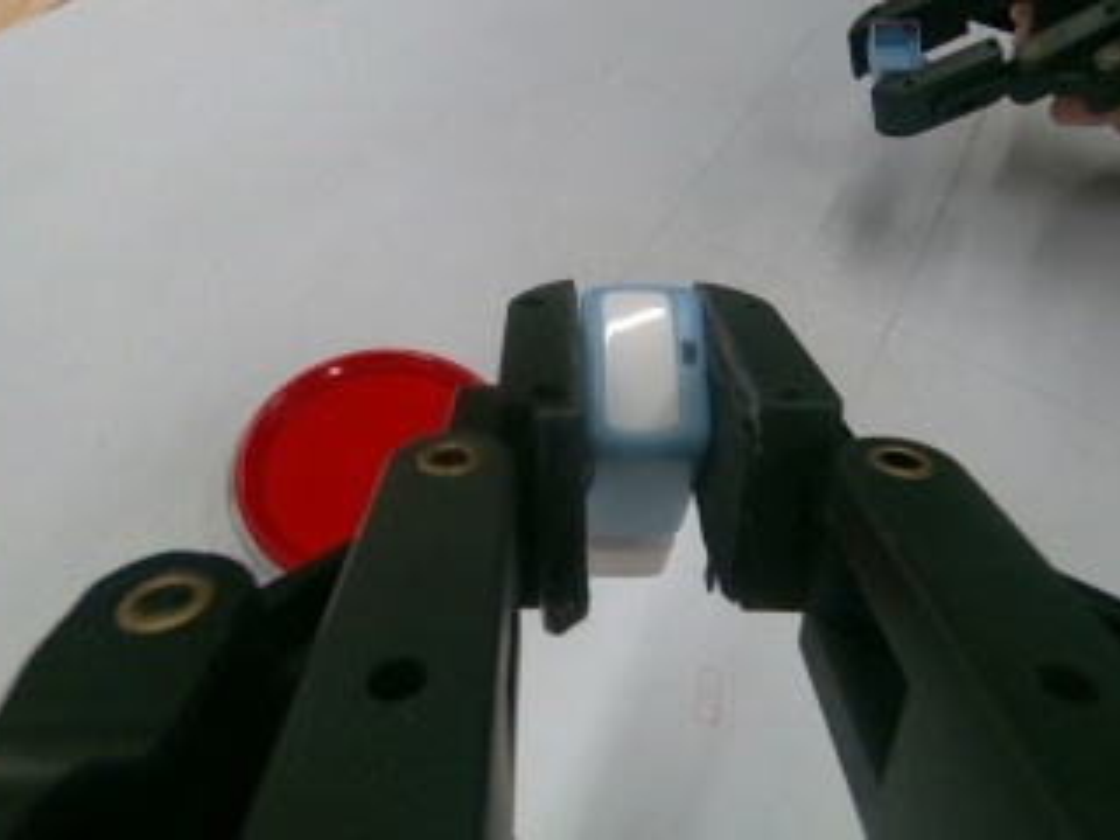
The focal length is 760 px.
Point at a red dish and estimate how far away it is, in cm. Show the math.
Position in the image: (337, 449)
Opposite edges: (246, 545), (406, 350)
Apparent size = √((406 − 246)² + (545 − 350)²) = 252 px
Physical size ≈ 7.1 cm
Depth = focal length × physical size / apparent size = 760 × 7.1 / 252 = 21.4 cm
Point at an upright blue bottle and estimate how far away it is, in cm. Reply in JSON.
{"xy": [638, 411], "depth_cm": 9.8}
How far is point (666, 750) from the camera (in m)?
0.18
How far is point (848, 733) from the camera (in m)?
0.08
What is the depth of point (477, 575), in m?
0.06
